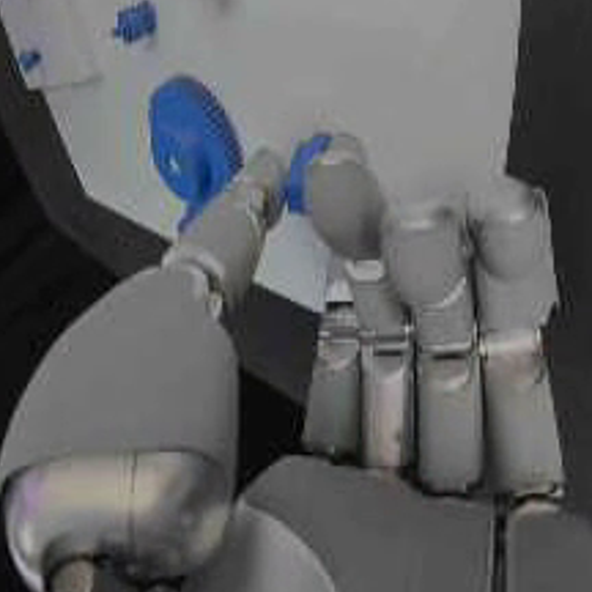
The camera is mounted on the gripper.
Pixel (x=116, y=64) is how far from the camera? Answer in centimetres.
19.0 centimetres.
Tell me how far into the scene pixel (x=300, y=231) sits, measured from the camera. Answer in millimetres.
182 millimetres.
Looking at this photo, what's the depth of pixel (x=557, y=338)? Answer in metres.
0.131 metres.
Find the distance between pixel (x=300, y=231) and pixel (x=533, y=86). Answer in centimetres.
11.8 centimetres.
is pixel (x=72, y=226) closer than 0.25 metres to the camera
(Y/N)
N.
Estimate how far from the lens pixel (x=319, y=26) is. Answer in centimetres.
11.0 centimetres.
